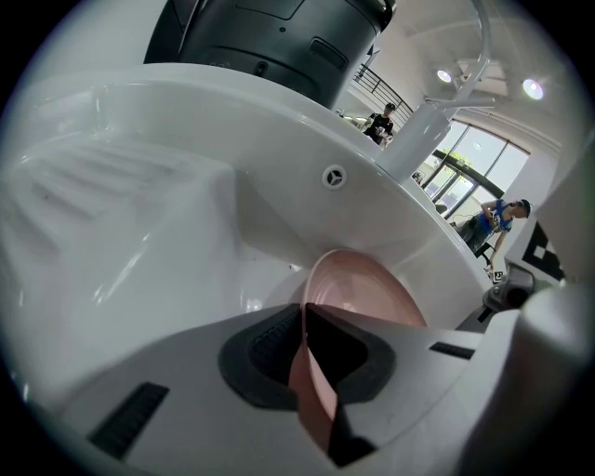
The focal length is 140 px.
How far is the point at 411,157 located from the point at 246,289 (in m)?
0.255

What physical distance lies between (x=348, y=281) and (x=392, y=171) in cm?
16.5

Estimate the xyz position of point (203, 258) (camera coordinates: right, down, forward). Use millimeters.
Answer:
(-82, 20, 105)

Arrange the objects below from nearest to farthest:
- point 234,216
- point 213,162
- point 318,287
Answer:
point 213,162, point 234,216, point 318,287

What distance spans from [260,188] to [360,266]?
177 mm

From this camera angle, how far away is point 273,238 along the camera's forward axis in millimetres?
172

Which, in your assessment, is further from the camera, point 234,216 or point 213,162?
point 234,216

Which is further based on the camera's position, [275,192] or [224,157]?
[275,192]

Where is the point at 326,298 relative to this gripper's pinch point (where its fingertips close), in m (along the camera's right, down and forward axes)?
(0.024, 0.024, 0.050)

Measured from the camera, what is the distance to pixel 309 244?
0.191 metres

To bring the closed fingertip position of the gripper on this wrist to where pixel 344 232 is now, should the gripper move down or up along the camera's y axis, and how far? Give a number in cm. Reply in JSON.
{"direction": "up", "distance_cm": 5.7}

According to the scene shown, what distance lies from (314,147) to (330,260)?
133 millimetres

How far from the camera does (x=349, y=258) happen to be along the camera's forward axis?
19.3cm

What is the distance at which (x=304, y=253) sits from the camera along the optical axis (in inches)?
7.51

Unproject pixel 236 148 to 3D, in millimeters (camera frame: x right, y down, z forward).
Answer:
(-57, -79, 109)

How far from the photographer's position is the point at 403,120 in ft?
10.635

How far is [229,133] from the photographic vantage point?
10.0 cm

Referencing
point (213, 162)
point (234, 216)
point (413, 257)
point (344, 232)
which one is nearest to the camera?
point (213, 162)

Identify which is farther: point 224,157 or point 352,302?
point 352,302

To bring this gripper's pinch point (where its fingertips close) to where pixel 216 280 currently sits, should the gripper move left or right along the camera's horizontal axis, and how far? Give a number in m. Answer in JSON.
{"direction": "left", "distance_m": 0.086}

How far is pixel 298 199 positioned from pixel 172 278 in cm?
14.0

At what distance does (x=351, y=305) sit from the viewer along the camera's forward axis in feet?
0.574

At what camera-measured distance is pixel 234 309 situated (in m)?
0.121

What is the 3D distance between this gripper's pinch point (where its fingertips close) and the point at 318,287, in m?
0.050

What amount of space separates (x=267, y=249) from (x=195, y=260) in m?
0.083

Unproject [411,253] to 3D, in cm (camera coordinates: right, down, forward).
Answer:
(22.5, 3.6, 23.9)

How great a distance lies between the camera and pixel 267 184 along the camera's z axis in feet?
0.444
